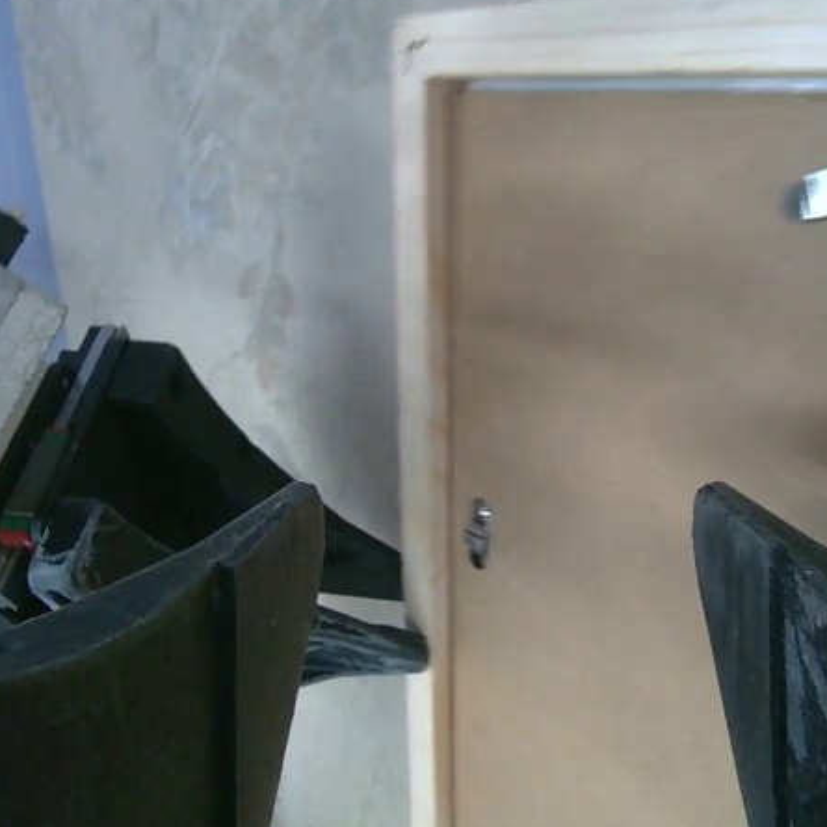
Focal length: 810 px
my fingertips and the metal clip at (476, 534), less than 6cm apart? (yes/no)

No.

